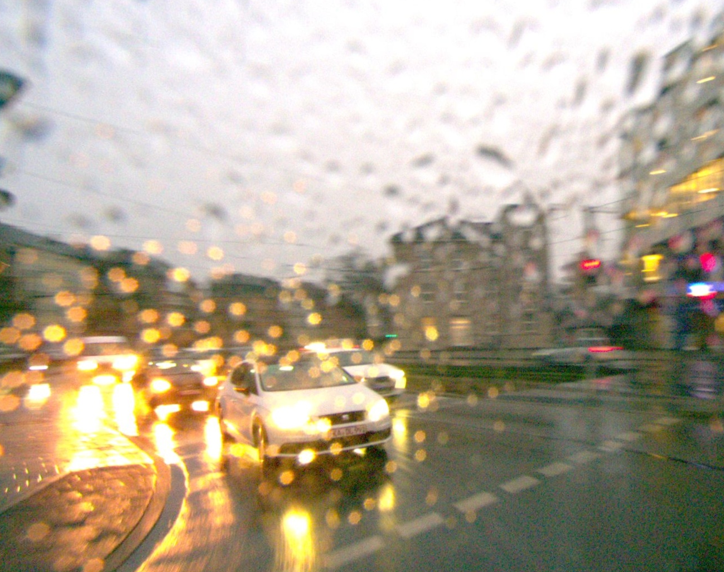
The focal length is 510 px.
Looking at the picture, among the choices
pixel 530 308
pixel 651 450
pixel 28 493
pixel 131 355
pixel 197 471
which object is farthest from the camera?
pixel 530 308

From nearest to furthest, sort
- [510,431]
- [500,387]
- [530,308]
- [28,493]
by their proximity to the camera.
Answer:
[28,493] → [510,431] → [500,387] → [530,308]

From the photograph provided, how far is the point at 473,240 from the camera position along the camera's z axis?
180 ft

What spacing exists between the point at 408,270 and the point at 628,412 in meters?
47.2

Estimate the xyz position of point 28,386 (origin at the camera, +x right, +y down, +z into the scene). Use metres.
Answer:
(-21.04, 6.93, 39.29)

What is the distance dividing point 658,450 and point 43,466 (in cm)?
897

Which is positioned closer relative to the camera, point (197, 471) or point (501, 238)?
point (197, 471)

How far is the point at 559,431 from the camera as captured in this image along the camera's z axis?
8117 millimetres

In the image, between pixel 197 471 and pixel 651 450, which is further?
pixel 197 471

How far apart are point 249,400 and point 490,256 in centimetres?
4992

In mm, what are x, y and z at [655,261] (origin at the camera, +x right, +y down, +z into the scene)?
(26866, -2606, 42418)

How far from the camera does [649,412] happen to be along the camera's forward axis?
873 centimetres

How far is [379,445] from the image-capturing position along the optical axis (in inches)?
271

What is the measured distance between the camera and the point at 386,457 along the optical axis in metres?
7.39

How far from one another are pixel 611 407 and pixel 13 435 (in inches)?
486

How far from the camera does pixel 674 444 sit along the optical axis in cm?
630

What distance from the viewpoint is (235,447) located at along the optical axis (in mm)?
9270

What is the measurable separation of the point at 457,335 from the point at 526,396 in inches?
1673

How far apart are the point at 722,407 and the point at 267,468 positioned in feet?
26.6

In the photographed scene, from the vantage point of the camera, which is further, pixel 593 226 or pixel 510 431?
pixel 593 226

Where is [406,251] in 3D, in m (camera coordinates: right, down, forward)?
(5.31, -3.72, 56.14)

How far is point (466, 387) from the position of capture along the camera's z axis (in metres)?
15.4

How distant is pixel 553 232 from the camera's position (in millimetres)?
52711
